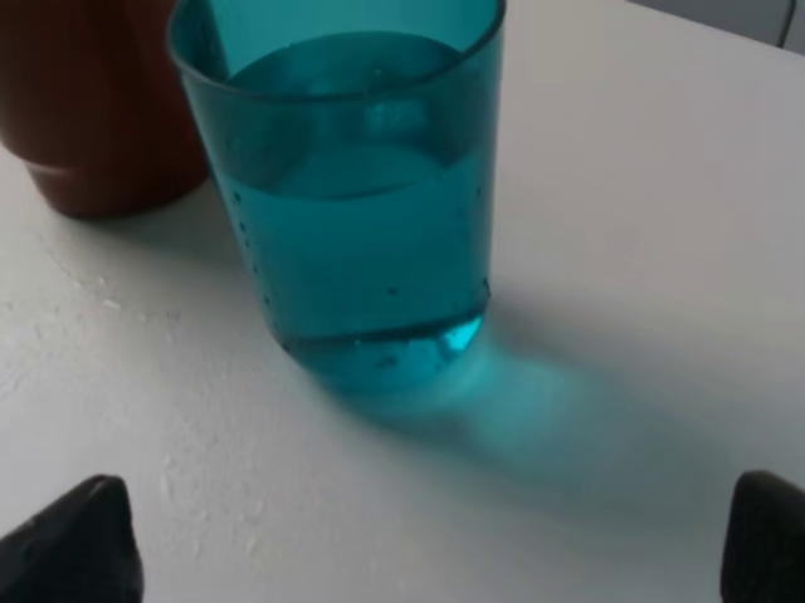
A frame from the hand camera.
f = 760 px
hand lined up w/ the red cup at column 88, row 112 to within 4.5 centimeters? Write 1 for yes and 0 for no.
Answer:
0
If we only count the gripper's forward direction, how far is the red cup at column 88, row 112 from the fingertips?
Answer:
15 centimeters
